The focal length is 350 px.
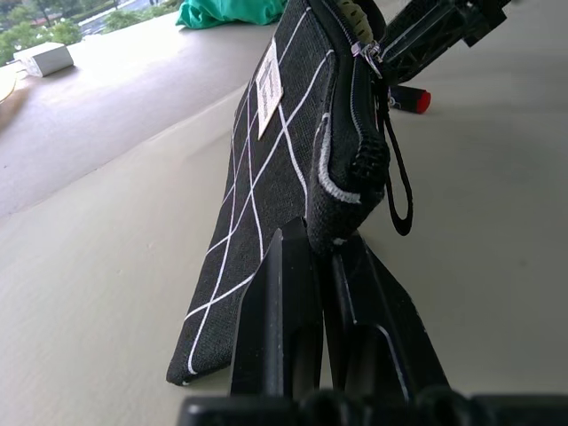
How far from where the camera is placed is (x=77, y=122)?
13.17 inches

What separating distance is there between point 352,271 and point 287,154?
0.075 m

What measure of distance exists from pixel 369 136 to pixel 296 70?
3.31 inches

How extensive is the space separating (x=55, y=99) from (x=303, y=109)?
37.7 centimetres

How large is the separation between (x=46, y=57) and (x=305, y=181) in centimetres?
48.8

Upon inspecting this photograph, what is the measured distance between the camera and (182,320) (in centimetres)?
16.2

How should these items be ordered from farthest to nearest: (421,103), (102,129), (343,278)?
(102,129), (421,103), (343,278)

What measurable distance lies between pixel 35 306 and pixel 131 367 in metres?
0.069

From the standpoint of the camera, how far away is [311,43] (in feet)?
0.427

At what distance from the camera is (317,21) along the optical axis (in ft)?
0.424

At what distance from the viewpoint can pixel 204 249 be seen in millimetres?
194

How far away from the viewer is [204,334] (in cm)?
13.8

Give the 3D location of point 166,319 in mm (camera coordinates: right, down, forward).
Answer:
(-54, 49, 163)

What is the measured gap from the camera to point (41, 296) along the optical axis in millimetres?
180

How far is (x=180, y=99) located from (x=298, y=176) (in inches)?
10.63

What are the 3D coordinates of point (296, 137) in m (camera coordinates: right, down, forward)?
(0.006, -0.029, 0.130)

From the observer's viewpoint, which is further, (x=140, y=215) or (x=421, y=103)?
(x=421, y=103)

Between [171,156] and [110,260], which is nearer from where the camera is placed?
[110,260]

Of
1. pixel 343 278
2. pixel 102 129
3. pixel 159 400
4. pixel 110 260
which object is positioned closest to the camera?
pixel 343 278

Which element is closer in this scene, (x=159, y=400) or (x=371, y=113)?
(x=371, y=113)

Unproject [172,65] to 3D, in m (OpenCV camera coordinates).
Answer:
(-0.136, -0.186, 0.434)

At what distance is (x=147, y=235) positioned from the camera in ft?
0.679

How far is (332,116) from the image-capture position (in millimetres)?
77
